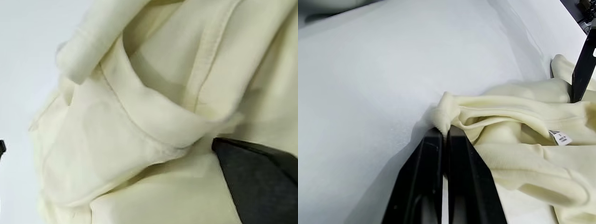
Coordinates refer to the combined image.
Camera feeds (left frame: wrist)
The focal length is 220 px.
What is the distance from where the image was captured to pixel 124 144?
9.6 cm

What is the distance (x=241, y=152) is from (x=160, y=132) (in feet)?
0.10

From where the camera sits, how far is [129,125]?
95 millimetres

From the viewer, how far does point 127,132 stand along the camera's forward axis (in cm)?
9.5

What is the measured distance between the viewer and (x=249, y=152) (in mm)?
74

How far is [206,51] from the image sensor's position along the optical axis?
0.10 m

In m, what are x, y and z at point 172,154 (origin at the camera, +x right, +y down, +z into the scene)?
(0.010, 0.017, 0.089)

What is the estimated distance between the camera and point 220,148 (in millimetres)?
88

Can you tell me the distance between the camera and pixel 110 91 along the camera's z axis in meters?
0.10

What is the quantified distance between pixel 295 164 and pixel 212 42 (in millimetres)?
54

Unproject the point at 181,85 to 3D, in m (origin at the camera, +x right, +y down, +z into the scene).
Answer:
(0.014, -0.011, 0.100)

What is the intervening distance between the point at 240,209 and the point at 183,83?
55mm

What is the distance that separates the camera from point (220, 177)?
92mm

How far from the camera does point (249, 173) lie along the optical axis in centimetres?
7.3

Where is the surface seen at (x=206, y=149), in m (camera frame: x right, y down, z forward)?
(0.025, 0.017, 0.097)

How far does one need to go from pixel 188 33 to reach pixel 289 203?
0.235 feet
